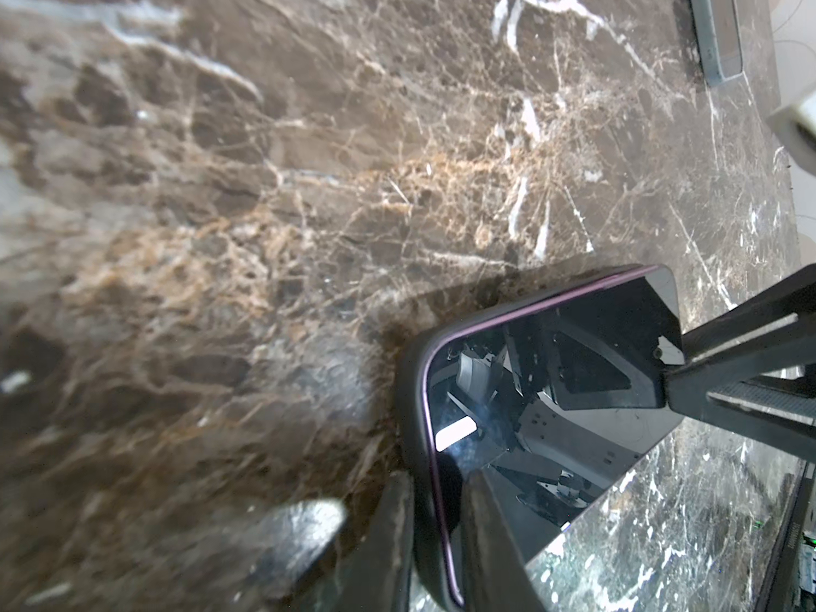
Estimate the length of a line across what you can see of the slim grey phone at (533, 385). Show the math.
Real size ≈ 7.2 cm
Edge pixels: (507, 304), (575, 516)
Size in the image = √((575 - 507)² + (516 - 304)²) = 223 px
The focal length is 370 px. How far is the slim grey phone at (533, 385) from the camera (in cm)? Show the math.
Depth = focal length · real size / size in the image = 370 · 7.2 / 223 = 11.9 cm
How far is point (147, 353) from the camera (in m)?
0.069
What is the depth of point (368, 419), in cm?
9.5
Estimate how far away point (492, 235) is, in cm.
12.7
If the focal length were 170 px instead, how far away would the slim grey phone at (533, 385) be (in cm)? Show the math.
Depth = focal length · real size / size in the image = 170 · 7.2 / 223 = 5.5 cm
